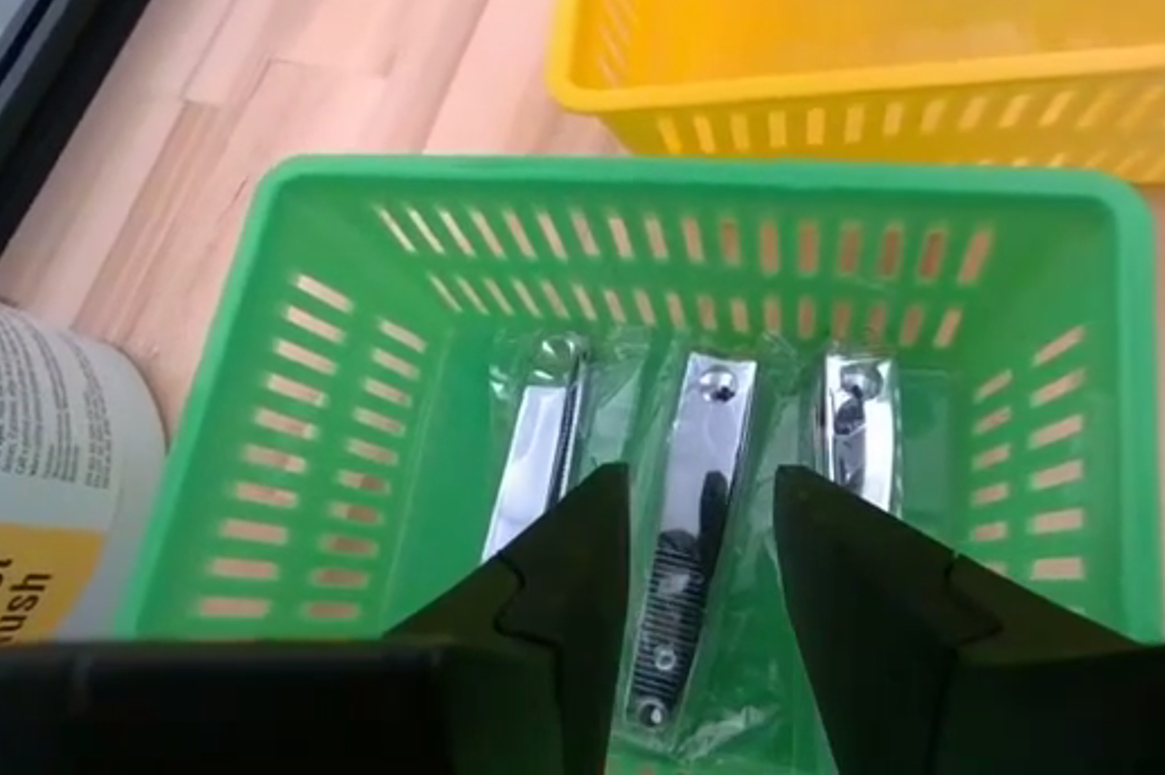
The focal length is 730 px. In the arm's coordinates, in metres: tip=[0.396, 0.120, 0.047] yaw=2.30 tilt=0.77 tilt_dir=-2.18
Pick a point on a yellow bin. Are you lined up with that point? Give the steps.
Yellow bin: pixel (1152, 73)
Where the gripper would land if lowered straight down: (737, 550)
Error right in the picture: about 0.074 m
Error up in the picture: about 0.064 m
Picture right, in the arm's axes = (cos(yaw), sin(yaw)) = (cos(2.30), sin(2.30)) = (-0.666, 0.746)
Picture up, in the arm's axes = (-sin(yaw), cos(yaw)) = (-0.746, -0.666)
Move = error right * picture right + error up * picture up = 0.074 * (-0.666, 0.746) + 0.064 * (-0.746, -0.666) = (-0.097, 0.013) m
Target = tip + move = (0.396, 0.120) + (-0.097, 0.013) = (0.299, 0.133) m
Distance to move = sqrt((-0.097)^2 + 0.013^2) = 0.098 m
Lined up (within 0.02 m)? 0.098 >= 0.02, so no
